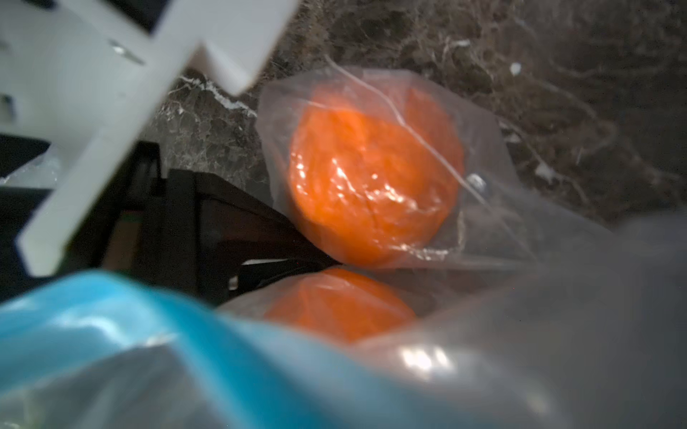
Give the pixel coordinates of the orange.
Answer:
(371, 178)

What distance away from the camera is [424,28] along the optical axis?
0.167m

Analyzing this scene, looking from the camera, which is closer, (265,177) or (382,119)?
(382,119)

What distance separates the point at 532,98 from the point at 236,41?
15.0cm

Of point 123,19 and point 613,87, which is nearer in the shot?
point 123,19

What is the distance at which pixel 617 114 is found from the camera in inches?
4.52

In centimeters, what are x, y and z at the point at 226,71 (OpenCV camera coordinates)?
(-2.9, -3.6, 6.2)

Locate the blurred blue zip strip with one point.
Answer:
(93, 319)

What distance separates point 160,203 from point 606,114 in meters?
0.200

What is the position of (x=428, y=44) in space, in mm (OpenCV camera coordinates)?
(60, -111, 162)

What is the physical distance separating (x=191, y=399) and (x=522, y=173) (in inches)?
6.30

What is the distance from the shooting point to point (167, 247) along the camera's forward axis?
0.071 metres

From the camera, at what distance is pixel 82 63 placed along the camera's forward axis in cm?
5.6

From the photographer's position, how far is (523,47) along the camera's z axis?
13.9 centimetres

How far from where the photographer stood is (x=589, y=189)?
112mm

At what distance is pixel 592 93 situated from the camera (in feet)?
0.396

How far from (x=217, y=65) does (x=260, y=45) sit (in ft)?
0.039

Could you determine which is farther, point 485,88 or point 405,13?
point 405,13

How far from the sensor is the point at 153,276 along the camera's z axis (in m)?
0.064
